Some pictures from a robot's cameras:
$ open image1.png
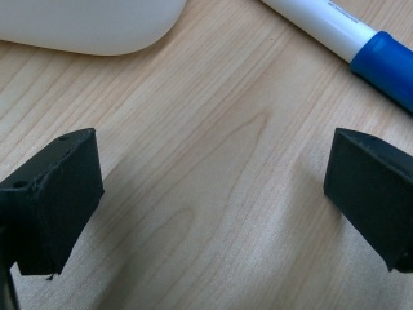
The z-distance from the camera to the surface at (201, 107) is 0.114m.
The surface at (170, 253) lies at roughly 0.093m from the camera.
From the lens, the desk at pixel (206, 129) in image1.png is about 0.111m away.
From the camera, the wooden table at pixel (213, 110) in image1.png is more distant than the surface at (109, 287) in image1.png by 0.026m.
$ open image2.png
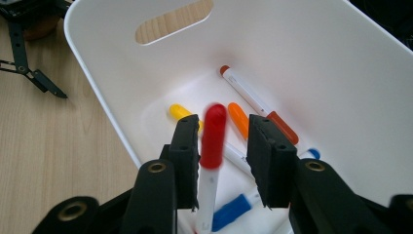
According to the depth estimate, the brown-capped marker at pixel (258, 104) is 0.266m from the camera.
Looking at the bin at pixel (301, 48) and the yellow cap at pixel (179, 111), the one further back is the yellow cap.
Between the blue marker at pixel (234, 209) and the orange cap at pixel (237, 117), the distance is 0.103m.
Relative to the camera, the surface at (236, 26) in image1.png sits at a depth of 0.132m.
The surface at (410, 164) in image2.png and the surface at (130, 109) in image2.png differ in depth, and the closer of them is the surface at (410, 164) in image2.png.
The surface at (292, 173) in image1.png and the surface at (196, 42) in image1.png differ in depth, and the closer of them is the surface at (292, 173) in image1.png.
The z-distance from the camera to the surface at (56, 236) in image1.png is 0.066m.
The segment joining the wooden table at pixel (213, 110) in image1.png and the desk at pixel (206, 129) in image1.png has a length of 0.009m.
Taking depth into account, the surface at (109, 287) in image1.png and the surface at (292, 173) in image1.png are 0.074m apart.
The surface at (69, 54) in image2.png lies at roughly 0.281m from the camera.
